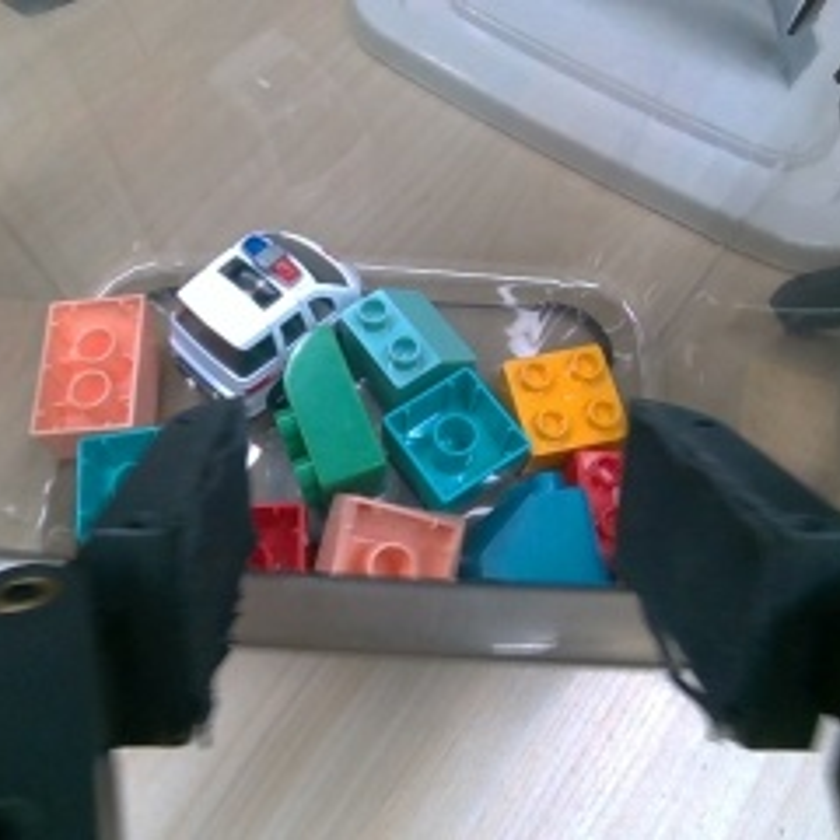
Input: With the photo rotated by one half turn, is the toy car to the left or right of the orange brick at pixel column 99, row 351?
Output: left
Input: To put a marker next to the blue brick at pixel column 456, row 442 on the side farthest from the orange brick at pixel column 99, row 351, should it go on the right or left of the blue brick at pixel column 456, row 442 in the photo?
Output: right
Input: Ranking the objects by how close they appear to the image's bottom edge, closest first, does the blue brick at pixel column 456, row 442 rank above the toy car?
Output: yes
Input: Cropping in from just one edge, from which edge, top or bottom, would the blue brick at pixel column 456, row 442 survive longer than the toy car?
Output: top
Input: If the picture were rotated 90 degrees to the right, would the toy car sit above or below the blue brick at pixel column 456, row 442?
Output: above
